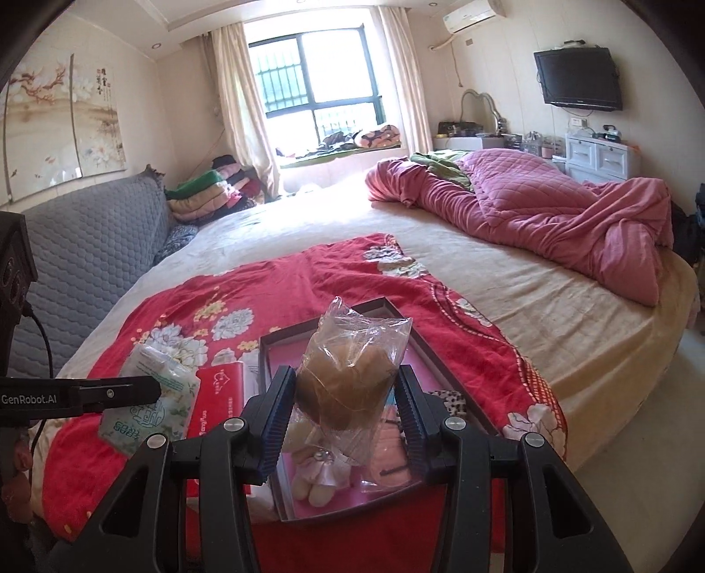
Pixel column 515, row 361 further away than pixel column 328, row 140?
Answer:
No.
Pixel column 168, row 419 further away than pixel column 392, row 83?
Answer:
No.
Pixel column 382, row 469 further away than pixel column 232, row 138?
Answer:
No.
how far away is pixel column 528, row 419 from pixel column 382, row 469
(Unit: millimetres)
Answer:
~175 mm
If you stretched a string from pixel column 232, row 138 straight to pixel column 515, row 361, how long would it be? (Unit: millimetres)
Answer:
Straight line: 2888 mm.
